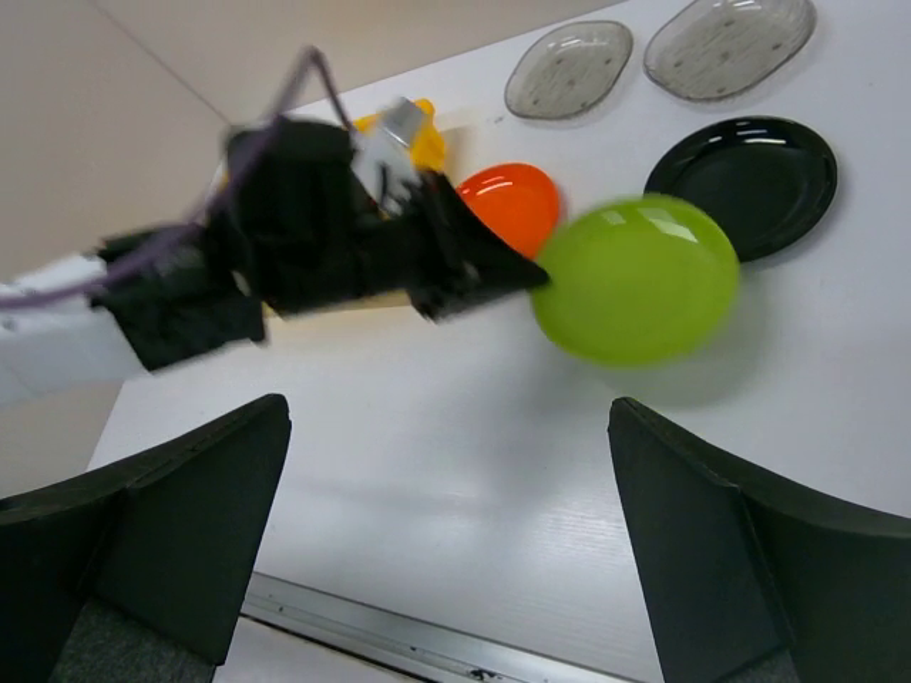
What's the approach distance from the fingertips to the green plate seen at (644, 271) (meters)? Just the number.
0.234
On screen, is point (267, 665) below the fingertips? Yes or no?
yes
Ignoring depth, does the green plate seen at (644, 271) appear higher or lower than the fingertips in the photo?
higher
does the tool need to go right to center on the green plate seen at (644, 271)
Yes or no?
yes
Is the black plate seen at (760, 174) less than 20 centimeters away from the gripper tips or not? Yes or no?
no
